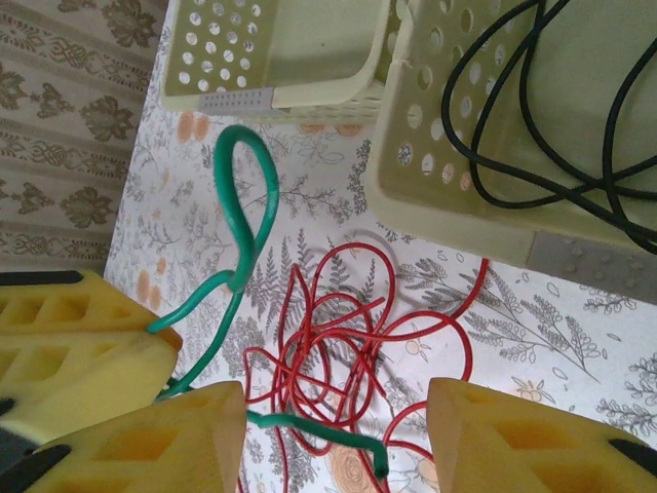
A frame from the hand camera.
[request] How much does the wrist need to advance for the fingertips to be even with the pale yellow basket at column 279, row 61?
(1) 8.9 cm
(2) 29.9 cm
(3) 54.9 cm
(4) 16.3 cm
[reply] (2)
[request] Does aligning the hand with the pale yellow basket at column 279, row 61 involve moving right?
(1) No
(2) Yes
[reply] (1)
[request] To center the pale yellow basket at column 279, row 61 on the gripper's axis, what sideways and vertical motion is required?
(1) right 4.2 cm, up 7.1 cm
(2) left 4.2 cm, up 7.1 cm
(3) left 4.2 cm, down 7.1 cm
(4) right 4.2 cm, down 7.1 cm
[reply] (2)
